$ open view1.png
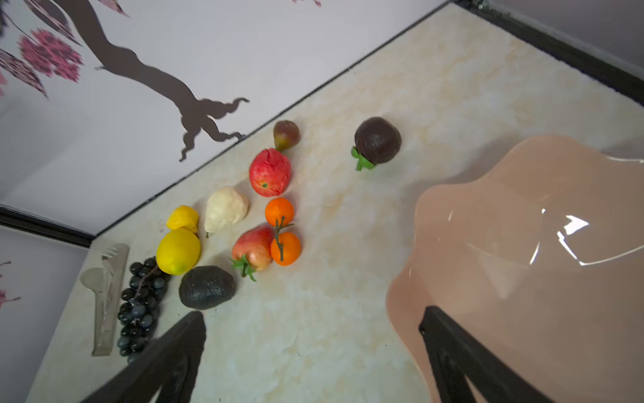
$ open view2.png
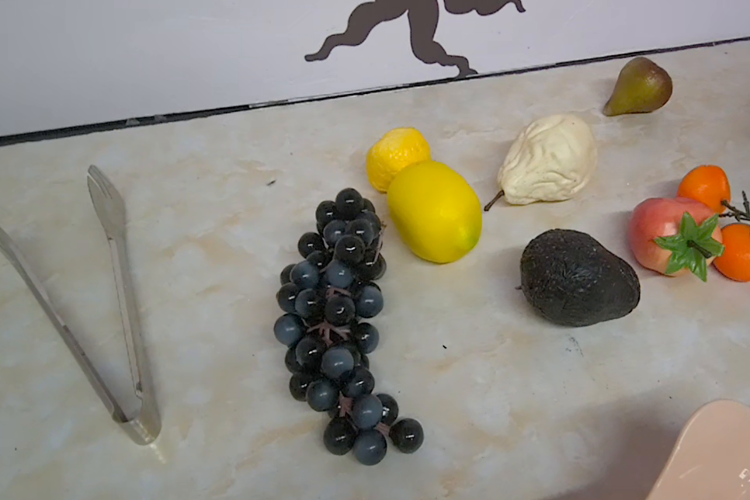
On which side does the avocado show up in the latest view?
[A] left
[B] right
[B]
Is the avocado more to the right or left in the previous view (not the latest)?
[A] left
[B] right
[A]
